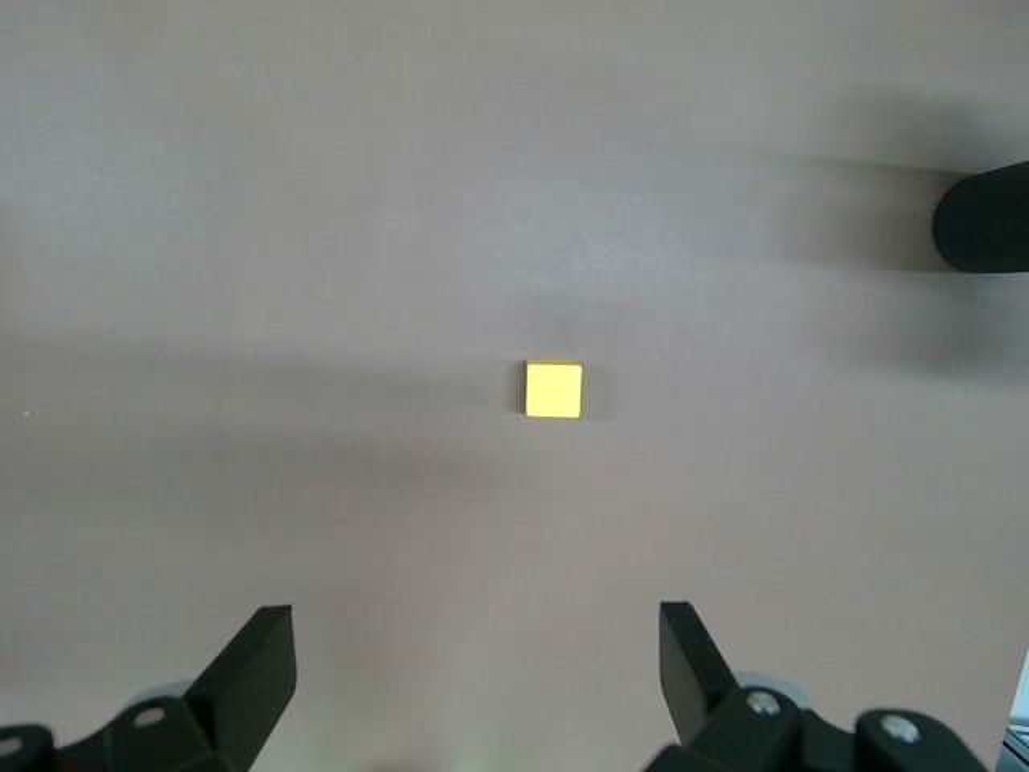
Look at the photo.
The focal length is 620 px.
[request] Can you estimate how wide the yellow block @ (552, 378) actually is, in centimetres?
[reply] The yellow block @ (552, 378): about 5.1 centimetres.
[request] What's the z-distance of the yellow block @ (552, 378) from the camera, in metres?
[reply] About 0.582 metres from the camera.
